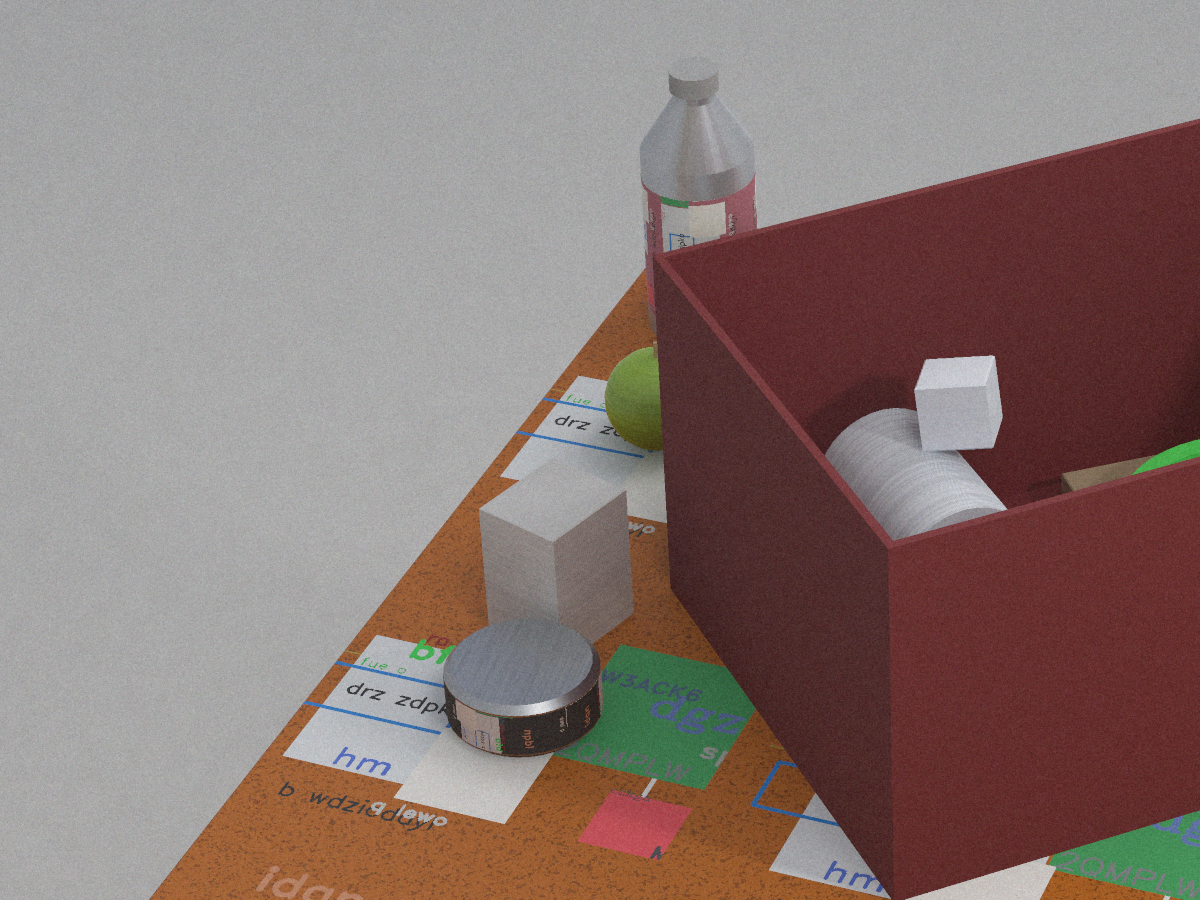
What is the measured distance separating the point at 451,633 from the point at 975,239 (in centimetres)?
36.4

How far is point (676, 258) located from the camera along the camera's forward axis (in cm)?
215.4

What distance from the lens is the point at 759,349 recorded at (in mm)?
2206

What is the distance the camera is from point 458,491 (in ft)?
12.57

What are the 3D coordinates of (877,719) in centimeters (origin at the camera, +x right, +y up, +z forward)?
(13.7, -13.3, 199.4)

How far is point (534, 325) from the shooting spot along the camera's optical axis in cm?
407.0

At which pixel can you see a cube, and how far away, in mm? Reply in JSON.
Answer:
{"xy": [958, 403], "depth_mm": 2171}

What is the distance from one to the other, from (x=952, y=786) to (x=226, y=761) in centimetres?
157.7

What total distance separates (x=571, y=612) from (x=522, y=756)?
97 millimetres

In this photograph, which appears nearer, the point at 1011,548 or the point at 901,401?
the point at 1011,548

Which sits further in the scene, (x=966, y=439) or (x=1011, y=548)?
(x=966, y=439)

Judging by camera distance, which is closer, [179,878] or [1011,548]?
[1011,548]

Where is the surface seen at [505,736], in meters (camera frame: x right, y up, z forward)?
(-0.050, -0.152, 2.144)

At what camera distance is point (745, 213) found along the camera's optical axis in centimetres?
244.4

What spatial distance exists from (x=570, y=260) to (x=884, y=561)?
2.26 metres

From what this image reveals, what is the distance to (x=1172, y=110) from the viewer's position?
4.36 meters

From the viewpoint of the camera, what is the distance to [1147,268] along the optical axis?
7.475 ft

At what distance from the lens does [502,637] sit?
218.7 centimetres

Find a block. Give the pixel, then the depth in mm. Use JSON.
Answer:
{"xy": [558, 551], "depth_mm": 2179}
